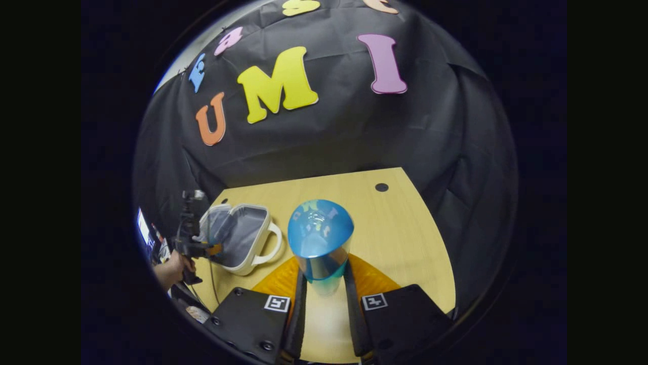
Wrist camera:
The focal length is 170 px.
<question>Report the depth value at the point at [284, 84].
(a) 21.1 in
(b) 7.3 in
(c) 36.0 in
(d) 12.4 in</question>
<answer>a</answer>
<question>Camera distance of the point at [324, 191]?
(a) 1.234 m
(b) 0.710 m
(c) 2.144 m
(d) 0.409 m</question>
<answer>b</answer>
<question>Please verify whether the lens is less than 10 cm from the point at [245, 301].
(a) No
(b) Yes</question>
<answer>b</answer>
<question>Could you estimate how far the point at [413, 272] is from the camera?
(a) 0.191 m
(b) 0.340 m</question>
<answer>b</answer>
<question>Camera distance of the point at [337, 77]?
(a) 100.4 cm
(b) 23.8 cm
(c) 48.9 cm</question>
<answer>c</answer>
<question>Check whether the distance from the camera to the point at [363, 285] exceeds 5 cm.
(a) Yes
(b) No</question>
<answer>a</answer>
